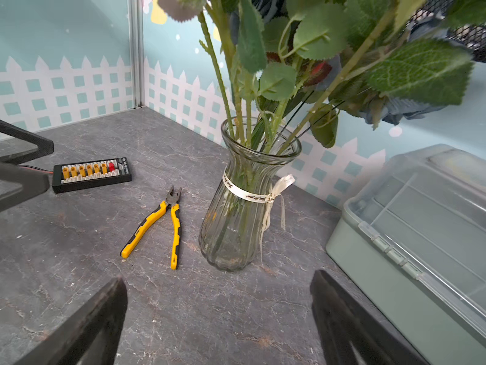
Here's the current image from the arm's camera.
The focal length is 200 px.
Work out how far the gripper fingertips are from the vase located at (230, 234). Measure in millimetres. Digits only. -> 202
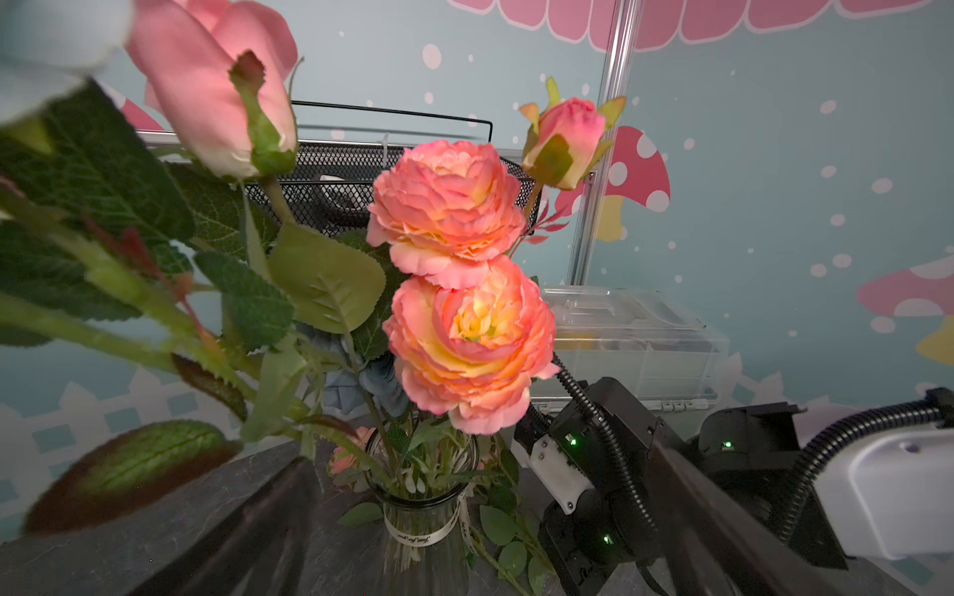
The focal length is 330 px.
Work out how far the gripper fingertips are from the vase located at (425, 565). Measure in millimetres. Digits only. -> 261
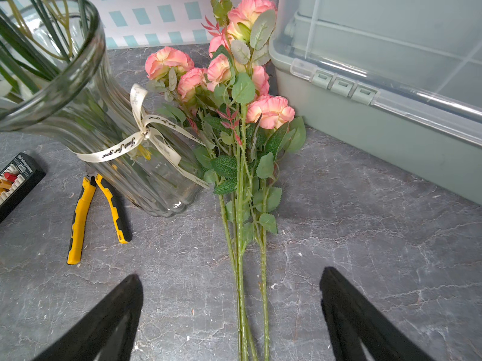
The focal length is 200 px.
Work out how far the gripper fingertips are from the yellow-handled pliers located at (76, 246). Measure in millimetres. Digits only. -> 297
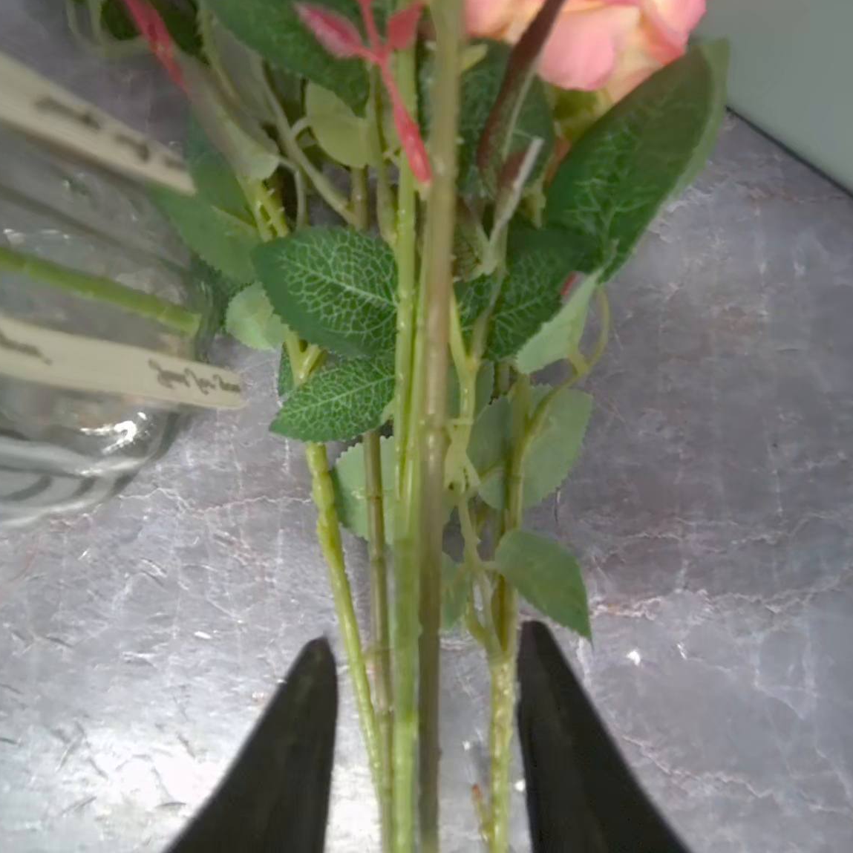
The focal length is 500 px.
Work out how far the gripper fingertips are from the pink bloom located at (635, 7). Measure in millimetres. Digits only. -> 143
